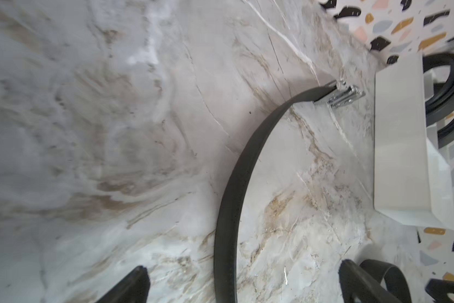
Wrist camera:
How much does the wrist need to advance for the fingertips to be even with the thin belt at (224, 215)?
2.6 inches
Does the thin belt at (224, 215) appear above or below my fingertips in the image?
Above
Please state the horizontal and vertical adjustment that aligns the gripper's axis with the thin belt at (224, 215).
Left 0.4 inches / down 0.8 inches
